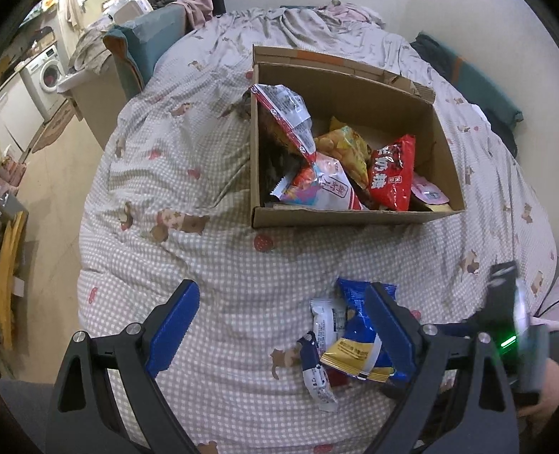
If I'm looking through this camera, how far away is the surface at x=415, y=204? 257 mm
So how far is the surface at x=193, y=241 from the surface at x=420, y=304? 297 mm
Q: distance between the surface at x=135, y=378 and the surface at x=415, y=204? 322 mm
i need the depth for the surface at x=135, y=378 43 mm
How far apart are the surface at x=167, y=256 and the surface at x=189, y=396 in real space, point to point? 161 mm
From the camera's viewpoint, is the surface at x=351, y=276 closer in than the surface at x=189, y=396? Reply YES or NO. NO
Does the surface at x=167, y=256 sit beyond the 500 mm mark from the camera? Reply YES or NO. NO
